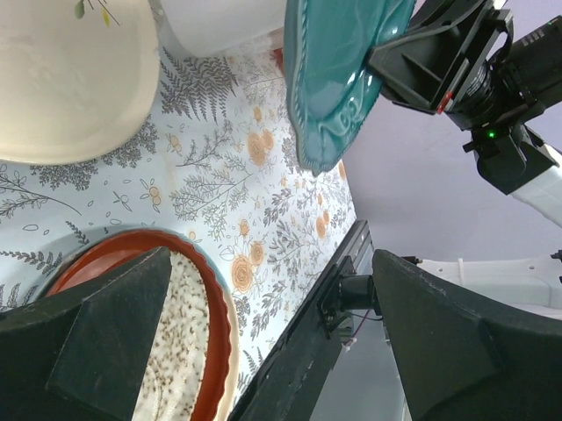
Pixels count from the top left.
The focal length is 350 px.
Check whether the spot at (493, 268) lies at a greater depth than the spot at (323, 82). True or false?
true
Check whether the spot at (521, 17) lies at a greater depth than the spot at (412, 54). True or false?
true
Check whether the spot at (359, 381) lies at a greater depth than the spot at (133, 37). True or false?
true
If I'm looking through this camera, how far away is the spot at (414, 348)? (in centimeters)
about 10.5 centimeters
